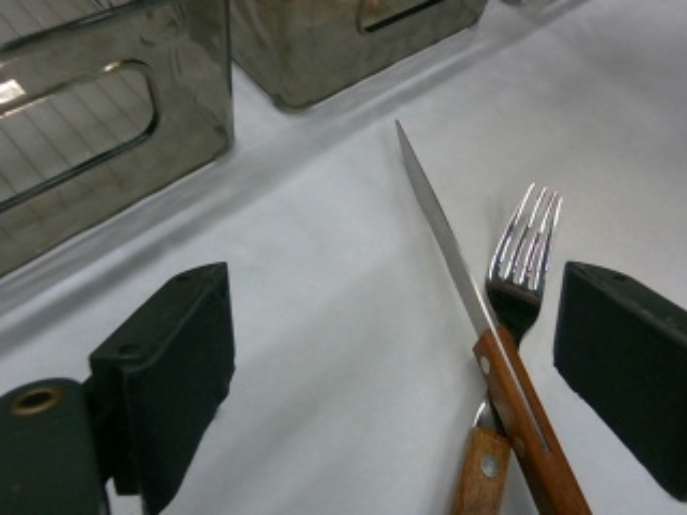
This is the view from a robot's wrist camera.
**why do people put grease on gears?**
grease cuts down friction and wear between the gear teeth.

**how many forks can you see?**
there's one fork in view.

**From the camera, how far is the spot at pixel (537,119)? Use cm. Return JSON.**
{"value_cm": 24.2}

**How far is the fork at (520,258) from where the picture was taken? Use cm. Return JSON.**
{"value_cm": 19.5}

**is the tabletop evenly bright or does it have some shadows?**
it has some soft shadows

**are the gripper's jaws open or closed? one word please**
open

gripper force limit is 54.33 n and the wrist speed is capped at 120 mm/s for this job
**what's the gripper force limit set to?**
the gripper force limit is 54.33 n.

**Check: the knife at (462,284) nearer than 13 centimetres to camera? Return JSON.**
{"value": false}

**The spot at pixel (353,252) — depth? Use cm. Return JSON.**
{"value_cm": 18.4}

